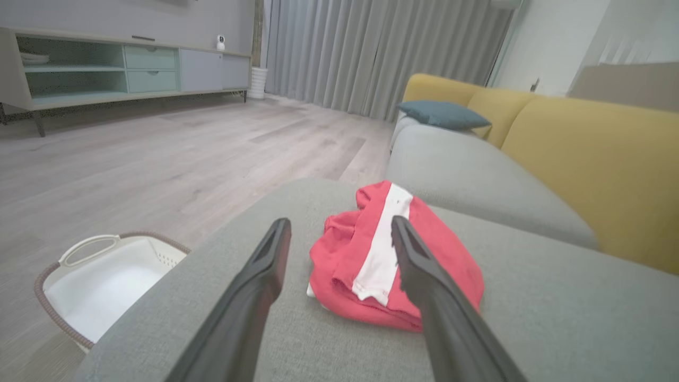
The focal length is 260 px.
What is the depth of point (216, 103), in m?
2.671
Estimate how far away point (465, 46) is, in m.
3.156
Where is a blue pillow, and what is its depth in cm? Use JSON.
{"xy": [449, 115], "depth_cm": 165.6}
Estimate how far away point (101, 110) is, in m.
1.777
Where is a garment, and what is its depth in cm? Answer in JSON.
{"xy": [354, 283], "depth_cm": 26.2}
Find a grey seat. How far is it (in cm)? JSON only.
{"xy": [581, 309], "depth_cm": 30.3}
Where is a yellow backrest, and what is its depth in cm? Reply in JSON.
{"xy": [597, 147], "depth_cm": 79.8}
